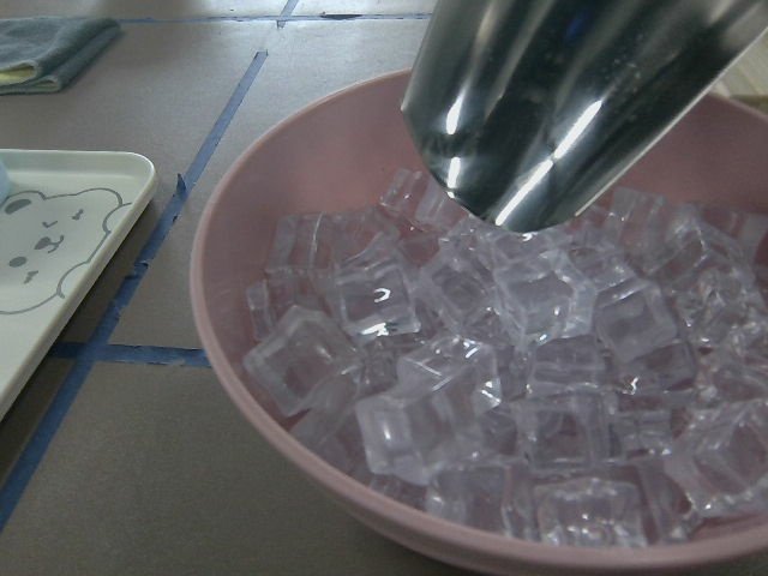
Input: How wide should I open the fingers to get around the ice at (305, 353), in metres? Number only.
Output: 0.029
